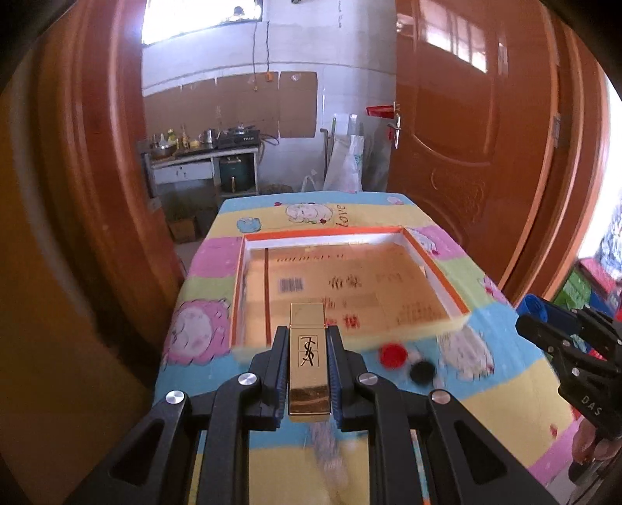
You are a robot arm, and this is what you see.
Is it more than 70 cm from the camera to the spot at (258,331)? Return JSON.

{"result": false}

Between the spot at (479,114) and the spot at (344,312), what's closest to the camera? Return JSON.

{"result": "spot at (344,312)"}

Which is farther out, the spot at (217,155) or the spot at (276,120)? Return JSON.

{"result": "spot at (276,120)"}

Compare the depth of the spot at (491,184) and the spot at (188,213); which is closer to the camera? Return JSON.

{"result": "spot at (491,184)"}

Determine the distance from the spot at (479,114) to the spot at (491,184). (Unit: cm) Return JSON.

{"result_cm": 24}

